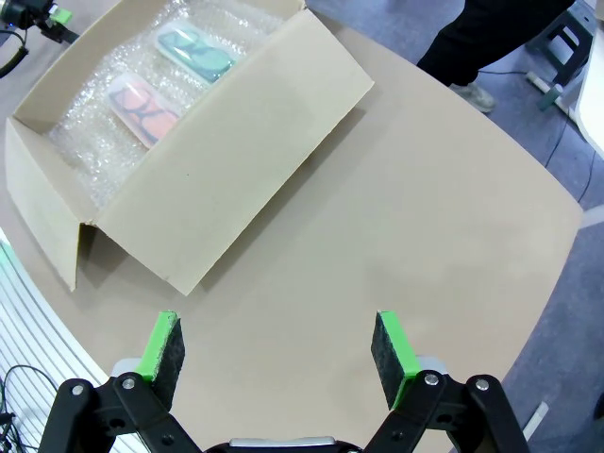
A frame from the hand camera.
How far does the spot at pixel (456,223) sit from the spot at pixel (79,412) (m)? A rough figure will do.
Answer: roughly 0.41 meters
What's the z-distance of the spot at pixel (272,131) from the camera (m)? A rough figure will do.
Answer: roughly 0.36 meters
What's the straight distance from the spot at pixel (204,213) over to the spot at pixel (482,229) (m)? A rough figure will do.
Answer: roughly 0.33 meters
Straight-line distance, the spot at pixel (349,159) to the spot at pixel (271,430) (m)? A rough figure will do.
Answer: roughly 0.34 meters
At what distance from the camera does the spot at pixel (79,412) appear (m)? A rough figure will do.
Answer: roughly 0.07 meters
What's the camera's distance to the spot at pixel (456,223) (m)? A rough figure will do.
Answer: roughly 0.39 meters
